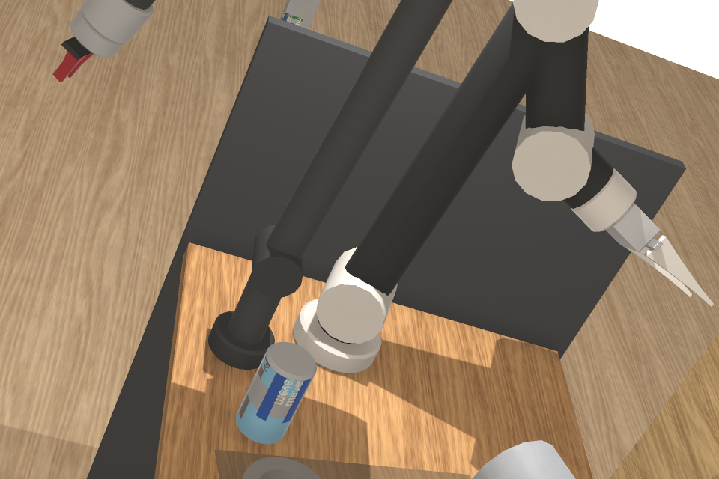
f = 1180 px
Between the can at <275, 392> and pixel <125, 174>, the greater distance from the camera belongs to pixel <125, 174>.
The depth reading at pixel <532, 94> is 142cm.
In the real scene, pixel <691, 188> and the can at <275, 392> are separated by 377cm, point to point.
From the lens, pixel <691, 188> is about 486cm away.
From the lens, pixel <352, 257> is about 160cm away.
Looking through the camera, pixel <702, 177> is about 500cm away.
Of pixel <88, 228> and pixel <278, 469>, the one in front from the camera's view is pixel <278, 469>.
